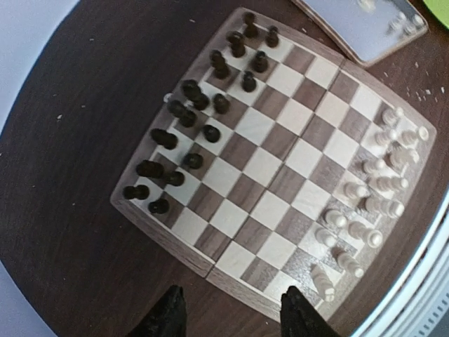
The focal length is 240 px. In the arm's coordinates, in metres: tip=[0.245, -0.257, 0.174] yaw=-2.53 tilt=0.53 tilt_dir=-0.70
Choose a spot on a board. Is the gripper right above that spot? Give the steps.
Board: pixel (240, 224)
Going straight down, the gripper lands at: (253, 240)
Offset right in the image ≈ -0.013 m
Offset up in the image ≈ 0.016 m
Image right, in the arm's axes = (cos(yaw), sin(yaw)) = (cos(-2.53), sin(-2.53)) = (-0.819, -0.574)
Image up, in the arm's axes = (-sin(yaw), cos(yaw)) = (0.574, -0.819)
Move = offset right * image right + offset up * image up = -0.013 * (-0.819, -0.574) + 0.016 * (0.574, -0.819) = (0.020, -0.006) m
Target = tip + move = (0.245, -0.257) + (0.020, -0.006) = (0.265, -0.263) m
Distance to move = sqrt(0.020^2 + (-0.006)^2) = 0.021 m
Lined up (within 0.02 m)? 0.021 >= 0.02, so no
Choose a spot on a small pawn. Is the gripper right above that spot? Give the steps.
Small pawn: pixel (346, 262)
Going straight down, the gripper lands at: (253, 240)
Offset right in the image ≈ 0.090 m
Offset up in the image ≈ -0.019 m
Image right, in the arm's axes = (cos(yaw), sin(yaw)) = (cos(-2.53), sin(-2.53)) = (-0.819, -0.574)
Image up, in the arm's axes = (-sin(yaw), cos(yaw)) = (0.574, -0.819)
Move = offset right * image right + offset up * image up = 0.090 * (-0.819, -0.574) + (-0.019) * (0.574, -0.819) = (-0.085, -0.036) m
Target = tip + move = (0.245, -0.257) + (-0.085, -0.036) = (0.160, -0.293) m
Distance to move = sqrt((-0.085)^2 + (-0.036)^2) = 0.092 m
Lined up (within 0.02 m)? 0.092 >= 0.02, so no
